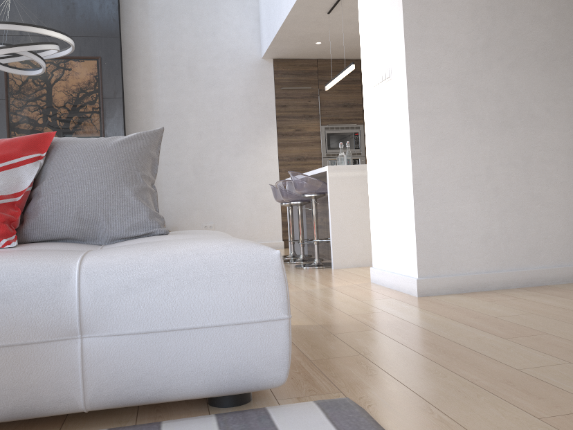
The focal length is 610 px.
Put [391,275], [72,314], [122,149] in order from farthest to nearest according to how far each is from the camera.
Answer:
[391,275], [122,149], [72,314]

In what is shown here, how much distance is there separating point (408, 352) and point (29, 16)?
22.0 feet

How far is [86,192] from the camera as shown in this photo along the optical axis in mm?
2116

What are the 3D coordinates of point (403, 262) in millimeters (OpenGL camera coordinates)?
(668, -273, -3500)

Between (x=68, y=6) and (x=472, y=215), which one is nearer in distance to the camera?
(x=472, y=215)

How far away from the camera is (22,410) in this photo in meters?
1.45

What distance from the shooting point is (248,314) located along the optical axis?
1.53 meters

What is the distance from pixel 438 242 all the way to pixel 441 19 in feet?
4.04

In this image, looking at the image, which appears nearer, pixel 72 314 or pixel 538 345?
pixel 72 314

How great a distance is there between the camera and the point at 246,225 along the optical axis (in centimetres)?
795

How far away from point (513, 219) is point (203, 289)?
2.41 meters

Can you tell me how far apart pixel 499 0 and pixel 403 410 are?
2.70 meters

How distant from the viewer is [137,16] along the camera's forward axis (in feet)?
25.3

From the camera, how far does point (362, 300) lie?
3.28 m

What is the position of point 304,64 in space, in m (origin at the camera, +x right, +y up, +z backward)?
(0.24, 2.00, -8.10)

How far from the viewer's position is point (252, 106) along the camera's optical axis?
797 centimetres

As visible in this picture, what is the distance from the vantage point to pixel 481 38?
338 cm

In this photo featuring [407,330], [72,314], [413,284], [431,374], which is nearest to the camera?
[72,314]

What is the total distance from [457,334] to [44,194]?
61.8 inches

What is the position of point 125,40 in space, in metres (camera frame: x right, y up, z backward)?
(-2.00, 2.17, -7.67)

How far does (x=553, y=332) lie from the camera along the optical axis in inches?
88.4

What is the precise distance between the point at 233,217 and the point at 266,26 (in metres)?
2.42

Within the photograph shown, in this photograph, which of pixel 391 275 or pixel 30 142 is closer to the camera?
pixel 30 142
